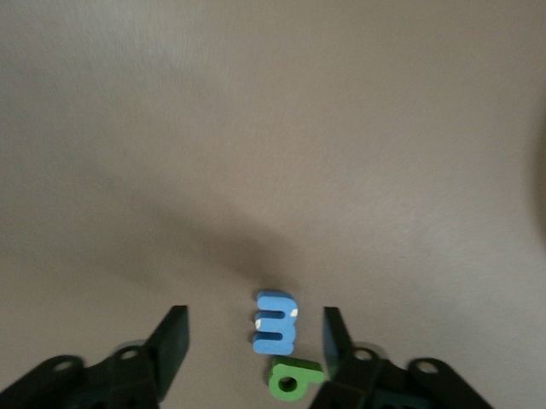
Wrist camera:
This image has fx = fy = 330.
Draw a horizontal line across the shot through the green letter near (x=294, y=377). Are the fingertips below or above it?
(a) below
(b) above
b
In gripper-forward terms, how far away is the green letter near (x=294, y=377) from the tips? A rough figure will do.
1 inch.
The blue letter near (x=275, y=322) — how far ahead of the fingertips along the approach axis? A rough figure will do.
1 inch.
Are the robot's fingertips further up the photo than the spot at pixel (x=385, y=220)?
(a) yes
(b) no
b
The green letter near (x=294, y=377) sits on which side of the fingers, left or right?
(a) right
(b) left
a
